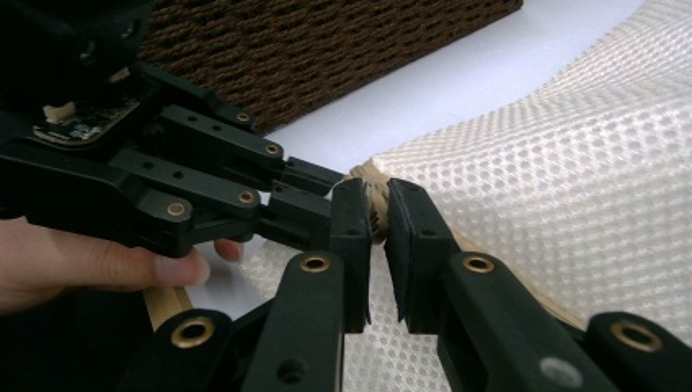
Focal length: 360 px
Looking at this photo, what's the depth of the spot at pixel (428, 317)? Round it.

approximately 8 cm

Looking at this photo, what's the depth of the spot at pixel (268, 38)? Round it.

approximately 24 cm

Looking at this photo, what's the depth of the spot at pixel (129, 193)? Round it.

approximately 10 cm

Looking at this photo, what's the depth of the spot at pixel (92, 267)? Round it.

approximately 13 cm

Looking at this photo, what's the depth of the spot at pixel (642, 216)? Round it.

approximately 10 cm

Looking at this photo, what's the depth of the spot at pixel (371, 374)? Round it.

approximately 13 cm

